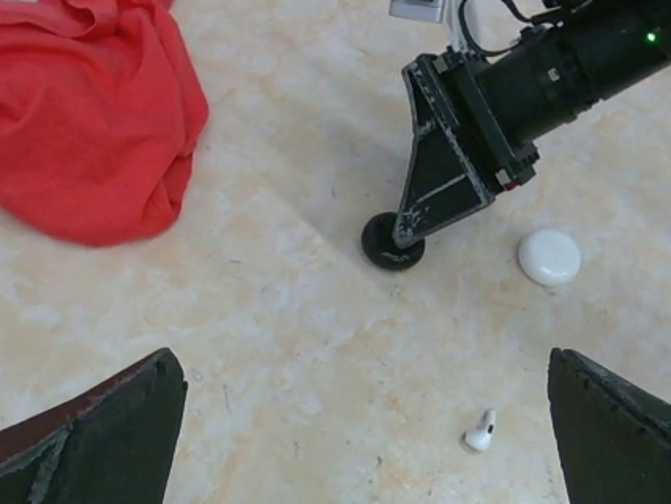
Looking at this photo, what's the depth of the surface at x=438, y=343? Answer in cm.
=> 44.1 centimetres, roughly.
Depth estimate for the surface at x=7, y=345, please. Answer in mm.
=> 401 millimetres.
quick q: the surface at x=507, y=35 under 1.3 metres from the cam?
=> Yes.
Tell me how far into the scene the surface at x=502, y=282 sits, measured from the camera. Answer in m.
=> Looks like 0.478 metres.
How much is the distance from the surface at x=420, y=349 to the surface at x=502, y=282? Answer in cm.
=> Approximately 9.4 centimetres.
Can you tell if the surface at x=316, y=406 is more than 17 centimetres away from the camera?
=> Yes.
